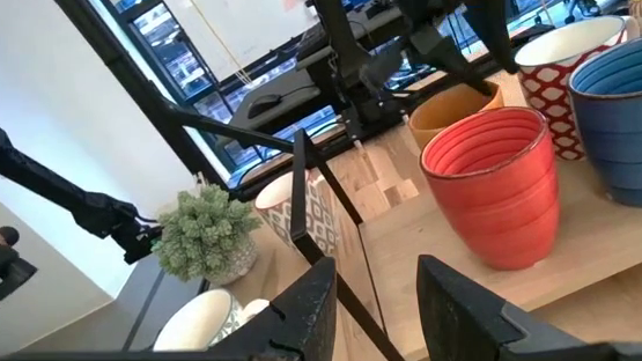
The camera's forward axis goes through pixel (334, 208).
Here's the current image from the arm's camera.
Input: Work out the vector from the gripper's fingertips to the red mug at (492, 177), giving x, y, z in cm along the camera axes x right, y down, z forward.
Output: (8.4, -3.7, 12.6)
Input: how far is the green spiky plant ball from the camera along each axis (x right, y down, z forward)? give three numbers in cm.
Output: (-17.8, 2.3, 51.2)
